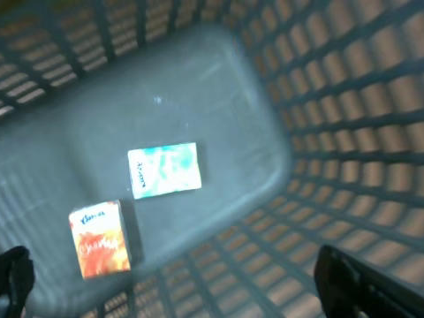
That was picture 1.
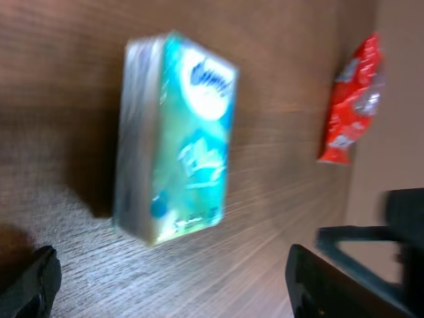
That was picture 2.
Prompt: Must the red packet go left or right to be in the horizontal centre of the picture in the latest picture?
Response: Left.

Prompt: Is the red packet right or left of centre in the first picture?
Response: Left.

